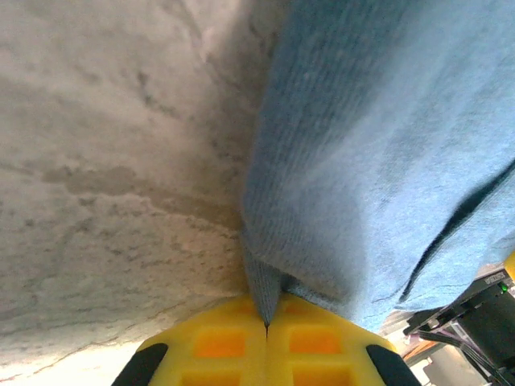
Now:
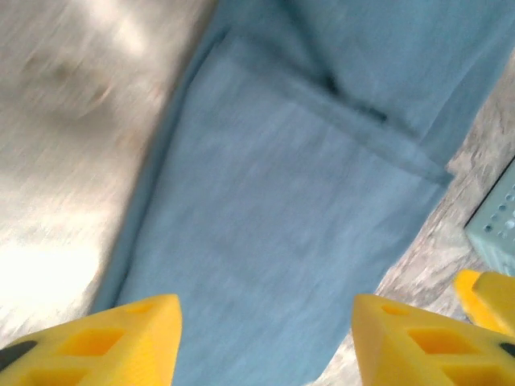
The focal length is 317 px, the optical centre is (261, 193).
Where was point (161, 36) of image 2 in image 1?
out of view
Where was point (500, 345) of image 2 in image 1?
on the gripper
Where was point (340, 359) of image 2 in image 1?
out of view
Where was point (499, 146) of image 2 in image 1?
out of view
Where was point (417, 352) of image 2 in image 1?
on the gripper
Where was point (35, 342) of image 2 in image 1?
on the gripper
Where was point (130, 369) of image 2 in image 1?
on the gripper
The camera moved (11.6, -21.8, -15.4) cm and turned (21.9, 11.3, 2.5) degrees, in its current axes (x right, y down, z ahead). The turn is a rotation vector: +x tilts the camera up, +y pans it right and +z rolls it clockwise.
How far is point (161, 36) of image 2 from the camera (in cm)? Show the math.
In image 1: out of view, so can't triangulate
Depth ≈ 10.5 cm
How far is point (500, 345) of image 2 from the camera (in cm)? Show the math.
In image 1: it moves with the camera, so can't triangulate
Depth ≈ 6.2 cm
